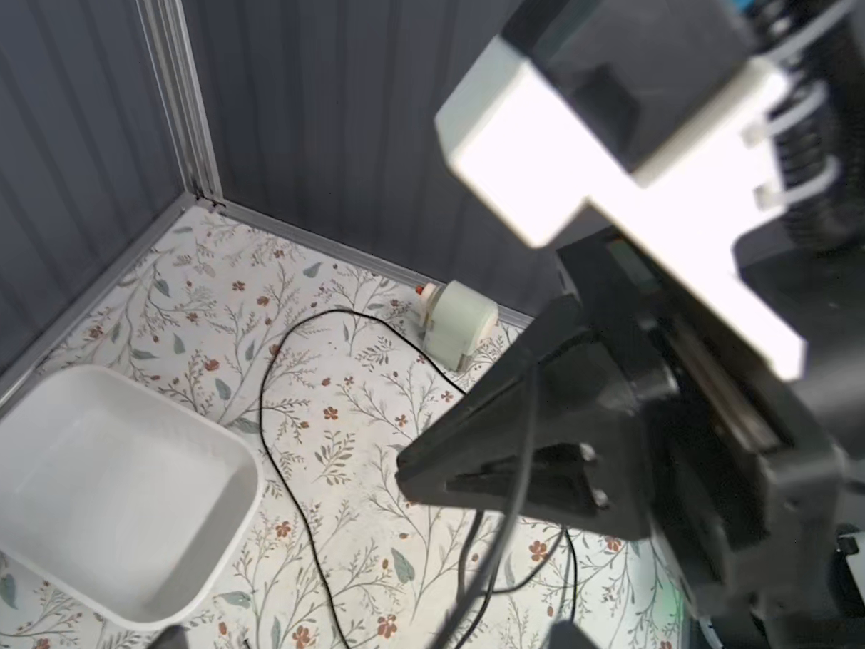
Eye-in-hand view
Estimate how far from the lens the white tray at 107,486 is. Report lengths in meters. 0.471 m
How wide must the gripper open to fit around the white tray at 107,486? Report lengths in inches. 9.3 in
